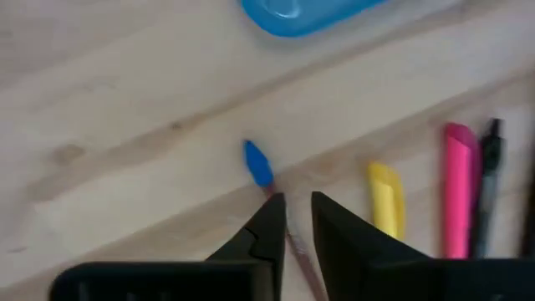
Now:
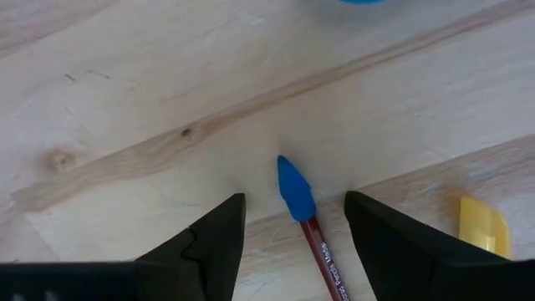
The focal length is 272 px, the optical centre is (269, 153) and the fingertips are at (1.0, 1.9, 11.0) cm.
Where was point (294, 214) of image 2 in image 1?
[258, 183]
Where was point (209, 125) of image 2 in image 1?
[195, 121]
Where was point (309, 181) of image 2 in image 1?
[267, 157]
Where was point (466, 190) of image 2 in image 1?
[372, 157]
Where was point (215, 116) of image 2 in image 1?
[198, 115]
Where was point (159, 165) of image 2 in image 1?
[156, 152]
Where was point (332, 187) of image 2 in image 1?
[284, 160]
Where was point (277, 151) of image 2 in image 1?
[242, 137]
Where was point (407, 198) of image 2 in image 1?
[335, 164]
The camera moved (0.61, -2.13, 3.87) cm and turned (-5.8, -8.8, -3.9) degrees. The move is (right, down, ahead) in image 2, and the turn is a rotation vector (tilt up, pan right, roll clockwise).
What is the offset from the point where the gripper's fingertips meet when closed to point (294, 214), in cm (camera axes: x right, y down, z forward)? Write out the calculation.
In image 1: (258, 183)
Lens distortion: small
Corrected for the turn = (258, 183) rotated by (5.8, 8.8, 3.9) degrees = (299, 156)
Disparity in y = 156 − 214 = -58 px
Pixels from centre = 156 − 153 = 3 px
Depth = (focal length × move down − pixels from centre × move ahead) ÷ disparity = (272 × (-2.13) − 3 × 3.87) ÷ (-58) = (-579.36 − 11.61) ÷ (-58) = -590.97 ÷ (-58) = 10.2 cm
Right of the camera = (x − centre x) × depth ÷ focal length = (294 − 269) × 10.2 ÷ 272 = 0.9 cm
Down from the camera = (y − centre y) × depth ÷ focal length = (214 − 153) × 10.2 ÷ 272 = 2.3 cm
From the fingertips = (right, down, depth) − fingertips = (0.9, 2.3, 10.2) − (1.0, 1.9, 11.0) = (-0.1, 0.4, -0.8) cm
If I closed now, would that point be between the fingertips? yes
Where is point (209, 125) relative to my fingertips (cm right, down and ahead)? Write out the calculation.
In image 1: (195, 121)
Lens distortion: small
Corrected for the turn = (195, 121) rotated by (5.8, 8.8, 3.9) degrees = (241, 90)
Disparity in y = 90 − 125 = -35 px
Pixels from centre = 90 − 153 = -63 px
Depth = (focal length × move down − pixels from centre × move ahead) ÷ disparity = (272 × (-2.13) − (-63) × 3.87) ÷ (-35) = (-579.36 − (-243.81)) ÷ (-35) = -335.55 ÷ (-35) = 9.6 cm
Right of the camera = (x − centre x) × depth ÷ focal length = (209 − 269) × 9.6 ÷ 272 = -2.1 cm
Down from the camera = (y − centre y) × depth ÷ focal length = (125 − 153) × 9.6 ÷ 272 = -1.0 cm
From the fingertips = (right, down, depth) − fingertips = (-2.1, -1.0, 9.6) − (1.0, 1.9, 11.0) = (-3.1, -2.9, -1.4) cm
If I closed now, would that point be between the fingertips? no
